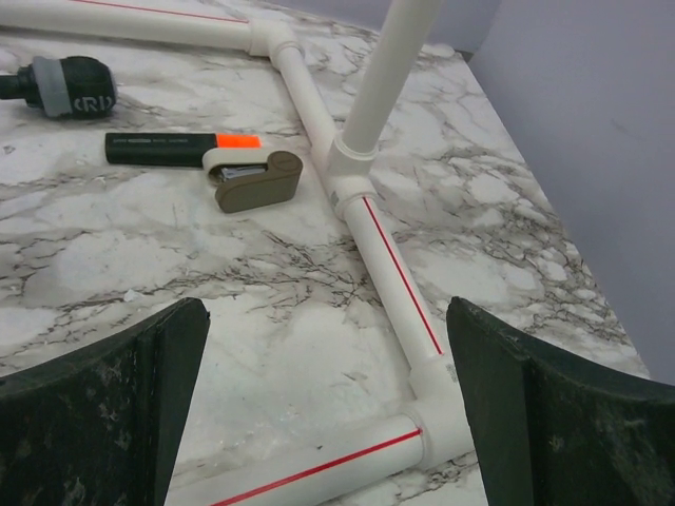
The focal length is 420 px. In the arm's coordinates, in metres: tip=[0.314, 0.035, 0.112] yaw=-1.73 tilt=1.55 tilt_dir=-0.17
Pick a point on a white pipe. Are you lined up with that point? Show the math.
White pipe: pixel (408, 21)
Going straight down, the gripper lands at: (278, 402)
Gap right in the picture ≈ 0.031 m
Gap up in the picture ≈ 0.158 m
Picture right, in the arm's axes = (cos(yaw), sin(yaw)) = (cos(-1.73), sin(-1.73)) = (-0.159, -0.987)
Picture up, in the arm's axes = (-sin(yaw), cos(yaw)) = (0.987, -0.159)
Move = gap right × picture right + gap up × picture up = 0.031 × (-0.159, -0.987) + 0.158 × (0.987, -0.159) = (0.151, -0.056) m
Target = tip + move = (0.314, 0.035) + (0.151, -0.056) = (0.465, -0.021) m
Distance to move = √(0.151² + (-0.056)²) = 0.161 m
Lined up (within 0.02 m)? 0.161 ≥ 0.02, so no
